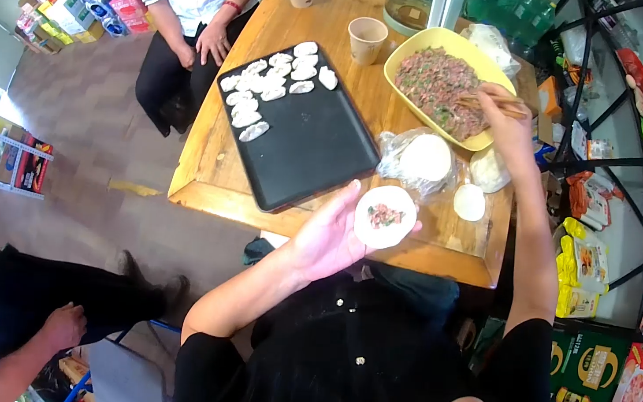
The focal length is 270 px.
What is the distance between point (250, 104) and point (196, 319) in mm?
387

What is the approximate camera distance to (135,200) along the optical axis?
3.763ft

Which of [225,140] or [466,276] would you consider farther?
[225,140]

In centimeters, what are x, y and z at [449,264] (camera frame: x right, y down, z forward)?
(23.1, 11.1, 44.0)

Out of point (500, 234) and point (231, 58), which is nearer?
point (500, 234)

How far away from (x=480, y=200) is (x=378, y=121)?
246 millimetres

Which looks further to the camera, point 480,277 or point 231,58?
point 231,58

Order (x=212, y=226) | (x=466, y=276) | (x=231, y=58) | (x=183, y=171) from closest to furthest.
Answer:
(x=466, y=276), (x=183, y=171), (x=231, y=58), (x=212, y=226)

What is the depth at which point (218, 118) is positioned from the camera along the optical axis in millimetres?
495

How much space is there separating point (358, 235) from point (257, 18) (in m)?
0.589

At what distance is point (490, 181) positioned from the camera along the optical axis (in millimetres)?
432

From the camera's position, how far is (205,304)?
0.339 meters

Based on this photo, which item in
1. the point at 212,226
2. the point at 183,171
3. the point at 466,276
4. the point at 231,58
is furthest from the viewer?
the point at 212,226

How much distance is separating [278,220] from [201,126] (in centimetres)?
25.2

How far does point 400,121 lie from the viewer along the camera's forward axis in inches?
19.24

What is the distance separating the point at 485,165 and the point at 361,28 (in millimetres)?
372

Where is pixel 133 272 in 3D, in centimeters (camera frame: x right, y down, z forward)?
(-90.1, 32.6, 103.5)

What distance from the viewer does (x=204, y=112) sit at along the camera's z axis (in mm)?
502

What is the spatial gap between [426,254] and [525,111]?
11.43 inches

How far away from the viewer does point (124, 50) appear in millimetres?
1556

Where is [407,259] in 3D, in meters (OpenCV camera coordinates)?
(0.147, 0.098, 0.438)

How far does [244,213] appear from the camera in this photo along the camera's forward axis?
459 mm

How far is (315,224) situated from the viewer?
290 mm
